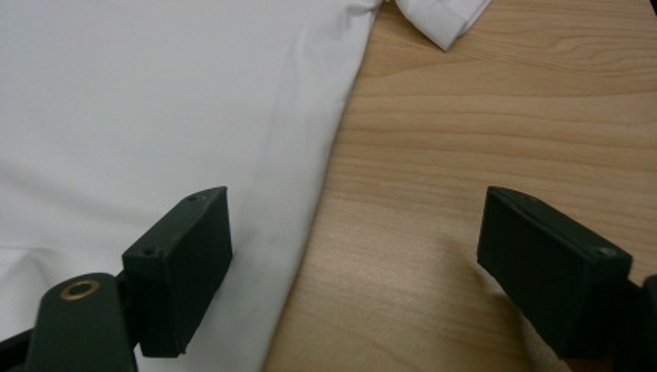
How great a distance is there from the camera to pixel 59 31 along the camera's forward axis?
0.551 ft

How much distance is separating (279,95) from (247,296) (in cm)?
8.4

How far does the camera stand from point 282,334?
98 millimetres

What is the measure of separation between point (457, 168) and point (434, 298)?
0.164 feet

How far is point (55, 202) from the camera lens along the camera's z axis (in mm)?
119

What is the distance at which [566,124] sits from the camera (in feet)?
0.447

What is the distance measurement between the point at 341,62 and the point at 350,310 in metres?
0.108

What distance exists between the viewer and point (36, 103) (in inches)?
5.65

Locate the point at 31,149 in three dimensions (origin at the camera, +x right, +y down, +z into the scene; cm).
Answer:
(-11.6, -1.4, 13.1)

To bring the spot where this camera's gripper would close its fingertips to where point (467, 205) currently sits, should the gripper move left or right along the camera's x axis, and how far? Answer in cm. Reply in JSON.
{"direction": "right", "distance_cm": 4.0}

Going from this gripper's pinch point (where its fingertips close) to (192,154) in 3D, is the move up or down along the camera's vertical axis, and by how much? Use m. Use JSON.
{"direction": "up", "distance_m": 0.019}

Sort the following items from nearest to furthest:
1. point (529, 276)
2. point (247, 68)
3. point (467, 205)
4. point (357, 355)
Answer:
1. point (529, 276)
2. point (357, 355)
3. point (467, 205)
4. point (247, 68)

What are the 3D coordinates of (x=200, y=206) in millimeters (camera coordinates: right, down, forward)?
(-30, 5, 79)

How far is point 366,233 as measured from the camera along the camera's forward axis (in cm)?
11.3

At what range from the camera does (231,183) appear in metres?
0.123

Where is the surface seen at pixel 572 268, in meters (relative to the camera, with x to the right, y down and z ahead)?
(0.045, 0.015, 0.062)

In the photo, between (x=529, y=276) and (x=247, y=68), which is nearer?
(x=529, y=276)

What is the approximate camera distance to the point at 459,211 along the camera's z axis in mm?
117

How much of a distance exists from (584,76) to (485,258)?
0.359 feet

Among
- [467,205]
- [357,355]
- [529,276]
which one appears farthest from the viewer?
[467,205]

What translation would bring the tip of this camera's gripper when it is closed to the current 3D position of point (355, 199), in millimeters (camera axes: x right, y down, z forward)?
(1, -2, 8)

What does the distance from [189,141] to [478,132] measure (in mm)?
115

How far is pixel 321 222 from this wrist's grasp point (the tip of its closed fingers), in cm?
1.3

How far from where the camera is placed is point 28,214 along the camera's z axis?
11.7 centimetres

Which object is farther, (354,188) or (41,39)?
(41,39)

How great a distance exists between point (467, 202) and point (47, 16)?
22.4 centimetres
